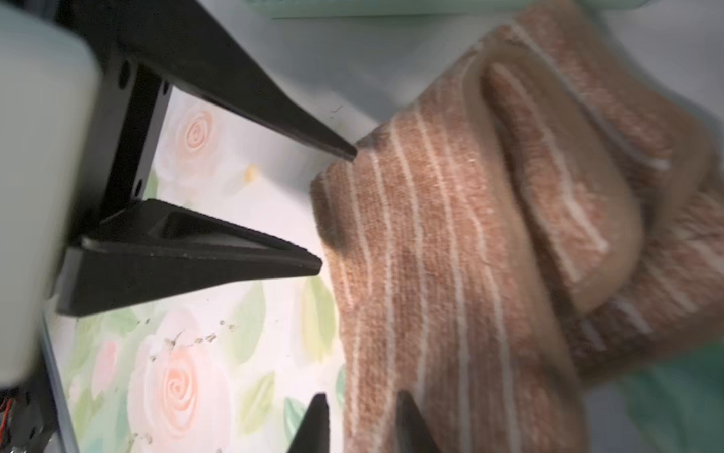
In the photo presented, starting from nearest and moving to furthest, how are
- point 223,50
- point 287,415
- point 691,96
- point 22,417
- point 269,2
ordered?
1. point 223,50
2. point 691,96
3. point 287,415
4. point 269,2
5. point 22,417

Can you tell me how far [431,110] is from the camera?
121 millimetres

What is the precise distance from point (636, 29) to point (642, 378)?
0.380ft

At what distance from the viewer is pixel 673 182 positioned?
108 millimetres

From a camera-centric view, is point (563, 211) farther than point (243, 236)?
No

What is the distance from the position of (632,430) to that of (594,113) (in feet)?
0.31

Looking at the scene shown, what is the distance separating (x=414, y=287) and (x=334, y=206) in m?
0.05

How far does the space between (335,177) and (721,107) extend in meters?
0.13

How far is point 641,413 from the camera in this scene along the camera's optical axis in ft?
0.37

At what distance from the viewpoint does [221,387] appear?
0.675ft

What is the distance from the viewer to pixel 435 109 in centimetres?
12.0

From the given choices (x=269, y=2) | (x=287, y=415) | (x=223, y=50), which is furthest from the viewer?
(x=269, y=2)

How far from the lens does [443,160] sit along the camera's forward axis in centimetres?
11.7

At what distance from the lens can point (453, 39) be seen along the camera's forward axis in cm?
16.5

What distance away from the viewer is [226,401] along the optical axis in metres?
0.20

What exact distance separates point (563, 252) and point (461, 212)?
1.20 inches

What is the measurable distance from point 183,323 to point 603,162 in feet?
0.81

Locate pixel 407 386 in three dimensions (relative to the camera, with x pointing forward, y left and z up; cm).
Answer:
(10.8, -1.4, -4.6)

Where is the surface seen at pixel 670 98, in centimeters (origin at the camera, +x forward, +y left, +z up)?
(12.0, -10.7, 4.2)

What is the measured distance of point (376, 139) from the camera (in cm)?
13.7

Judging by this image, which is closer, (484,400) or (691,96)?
(484,400)

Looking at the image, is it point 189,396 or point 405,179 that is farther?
point 189,396

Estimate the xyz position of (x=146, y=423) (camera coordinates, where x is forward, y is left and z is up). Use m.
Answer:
(0.234, 0.148, -0.125)
